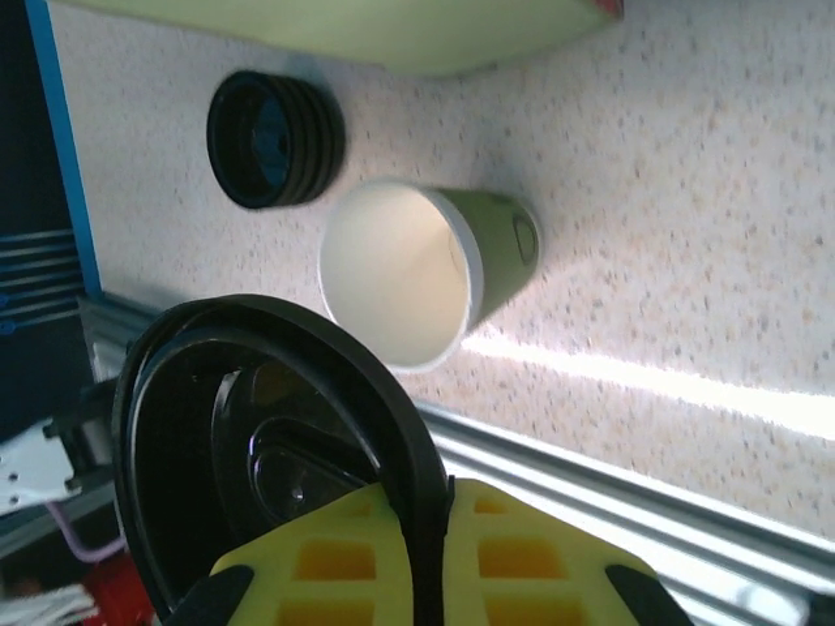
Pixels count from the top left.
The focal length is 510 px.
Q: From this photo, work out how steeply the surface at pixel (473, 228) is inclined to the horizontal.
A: about 86°
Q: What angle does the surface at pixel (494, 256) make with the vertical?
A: about 8°
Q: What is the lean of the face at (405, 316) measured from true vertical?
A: about 6°
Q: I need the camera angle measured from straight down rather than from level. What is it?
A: about 39°
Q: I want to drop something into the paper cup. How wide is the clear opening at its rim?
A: about 8.0 cm
